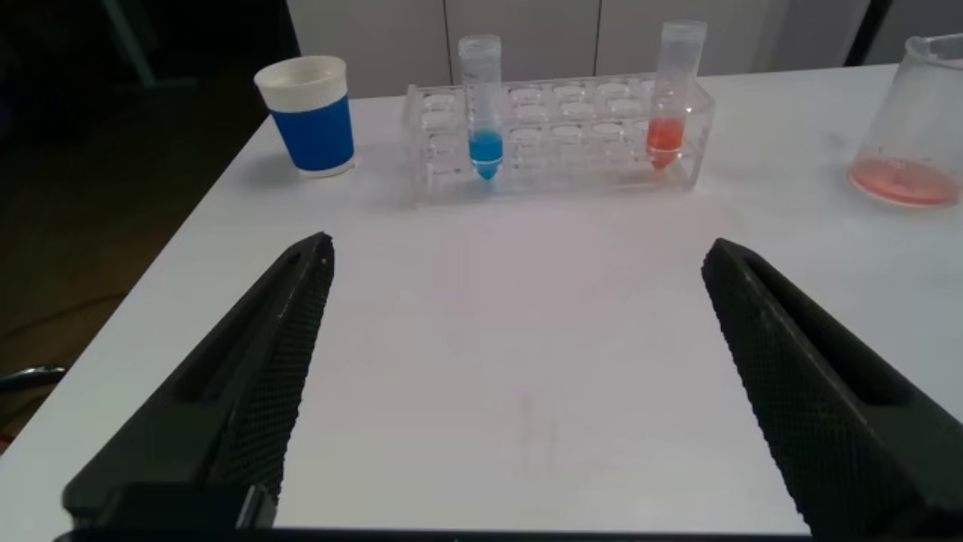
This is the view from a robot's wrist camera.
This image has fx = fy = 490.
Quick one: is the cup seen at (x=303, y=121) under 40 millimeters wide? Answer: no
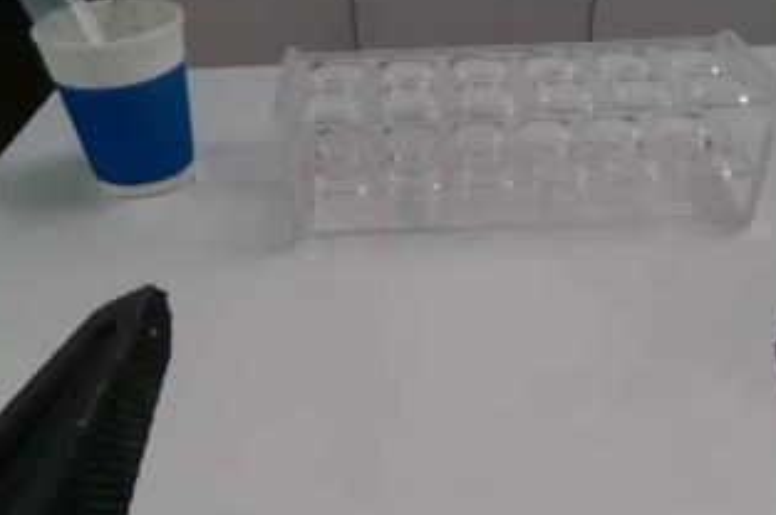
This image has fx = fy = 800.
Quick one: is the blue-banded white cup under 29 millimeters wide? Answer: no
